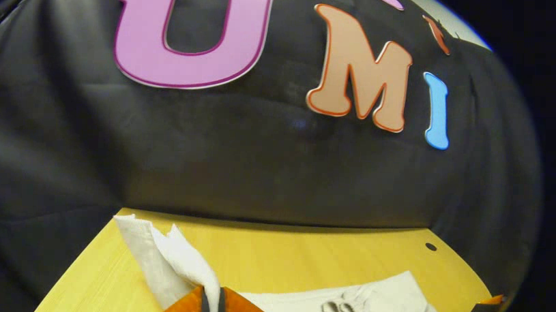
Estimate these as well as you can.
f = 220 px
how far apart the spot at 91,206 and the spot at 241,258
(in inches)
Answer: 14.8
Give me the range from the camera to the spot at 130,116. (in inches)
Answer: 13.3
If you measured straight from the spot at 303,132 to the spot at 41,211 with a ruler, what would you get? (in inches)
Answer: 24.7
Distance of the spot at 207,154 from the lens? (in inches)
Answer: 16.1
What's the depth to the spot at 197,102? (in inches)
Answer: 14.4
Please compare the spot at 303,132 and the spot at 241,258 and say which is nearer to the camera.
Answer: spot at 241,258
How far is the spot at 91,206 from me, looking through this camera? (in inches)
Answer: 14.0
